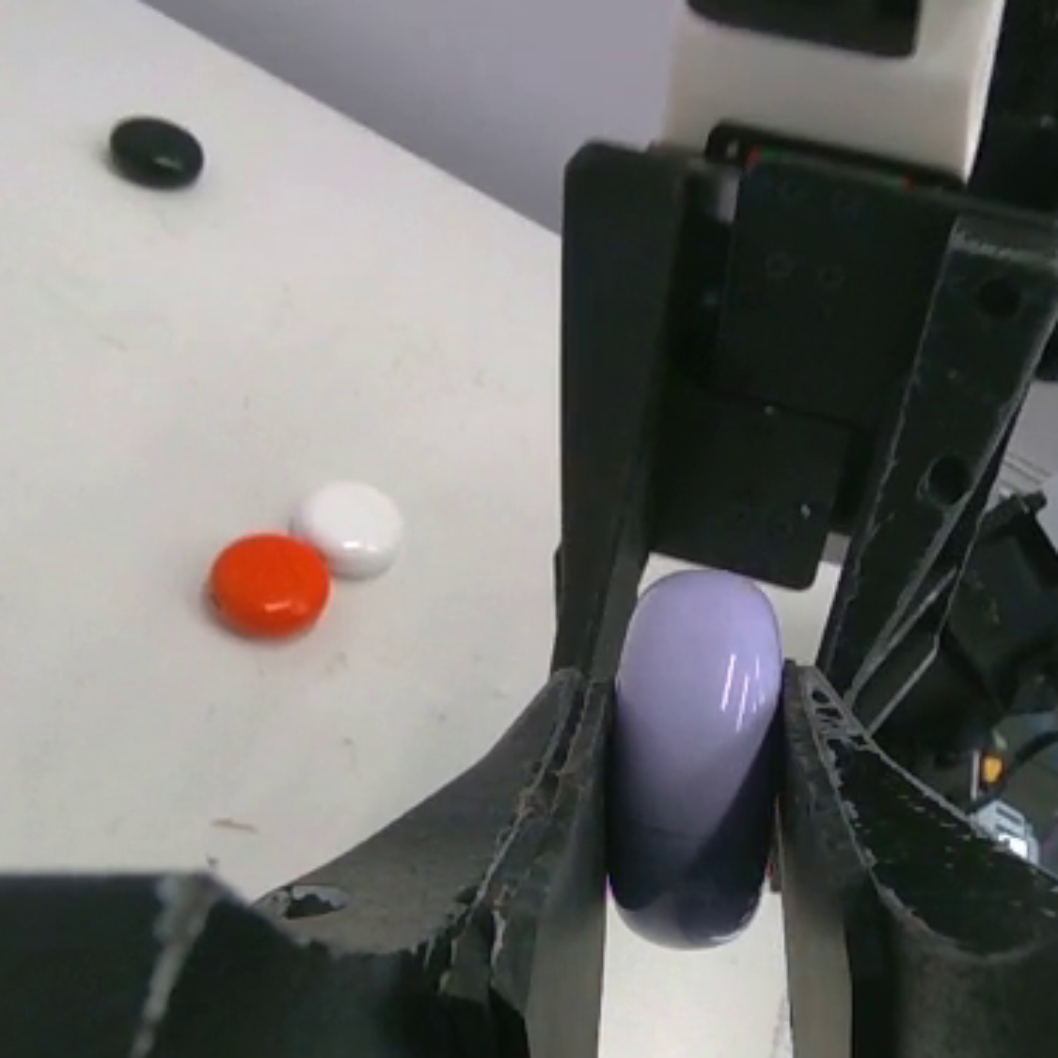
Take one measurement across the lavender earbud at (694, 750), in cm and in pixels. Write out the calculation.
Physical size ≈ 4.5 cm
Edge pixels: (685, 947), (703, 572)
Size in pixels = √((703 − 685)² + (947 − 572)²) = 375 px
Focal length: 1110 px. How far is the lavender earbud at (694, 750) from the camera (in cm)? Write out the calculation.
Depth = focal length × physical size / size in pixels = 1110 × 4.5 / 375 = 13.3 cm
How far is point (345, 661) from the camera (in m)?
0.480
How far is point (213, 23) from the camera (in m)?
0.771
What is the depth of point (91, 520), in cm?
46.9
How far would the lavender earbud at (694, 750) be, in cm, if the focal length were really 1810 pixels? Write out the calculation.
Depth = focal length × physical size / size in pixels = 1810 × 4.5 / 375 = 21.7 cm
